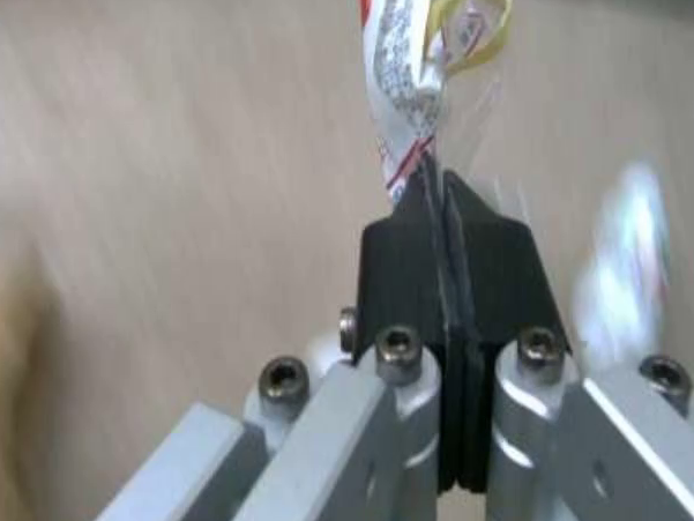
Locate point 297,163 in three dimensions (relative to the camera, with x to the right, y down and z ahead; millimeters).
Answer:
(-41, -62, 483)

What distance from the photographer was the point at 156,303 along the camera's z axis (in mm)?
376

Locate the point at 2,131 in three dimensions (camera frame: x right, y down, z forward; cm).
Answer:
(-29.6, -8.4, 50.4)

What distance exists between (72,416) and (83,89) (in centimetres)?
31.8

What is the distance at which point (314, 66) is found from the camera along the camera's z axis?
0.605 metres

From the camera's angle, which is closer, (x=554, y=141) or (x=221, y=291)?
(x=221, y=291)

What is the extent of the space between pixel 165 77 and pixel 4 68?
158mm

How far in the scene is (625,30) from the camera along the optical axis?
2.295ft

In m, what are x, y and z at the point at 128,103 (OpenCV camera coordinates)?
(-0.204, -0.111, 0.540)

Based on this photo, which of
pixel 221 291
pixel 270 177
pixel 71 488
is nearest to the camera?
pixel 71 488

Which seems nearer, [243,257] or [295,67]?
[243,257]

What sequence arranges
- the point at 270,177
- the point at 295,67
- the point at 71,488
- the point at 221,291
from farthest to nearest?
the point at 295,67 → the point at 270,177 → the point at 221,291 → the point at 71,488

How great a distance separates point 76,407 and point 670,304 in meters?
0.383

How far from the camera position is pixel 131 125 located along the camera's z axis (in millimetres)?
516

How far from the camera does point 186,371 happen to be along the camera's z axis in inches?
13.48

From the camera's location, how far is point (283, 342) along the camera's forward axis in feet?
1.173

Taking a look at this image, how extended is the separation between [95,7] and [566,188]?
0.565 metres

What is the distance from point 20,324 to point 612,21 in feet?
2.360

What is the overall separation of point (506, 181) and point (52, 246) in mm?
352

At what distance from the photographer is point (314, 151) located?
49.8 cm

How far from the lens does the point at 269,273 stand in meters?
0.396

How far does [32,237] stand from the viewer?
1.365 ft
